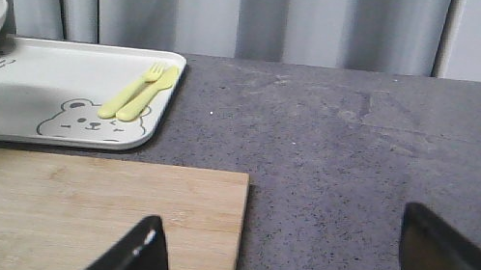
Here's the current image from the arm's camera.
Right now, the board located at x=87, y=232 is 30 centimetres from the gripper tips.
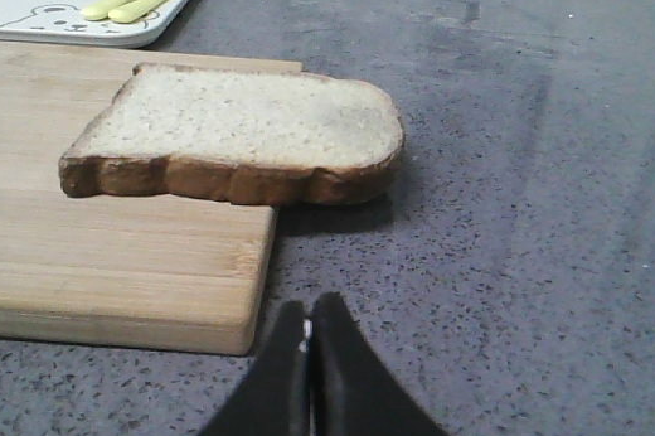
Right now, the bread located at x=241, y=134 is 16 centimetres from the gripper tips.
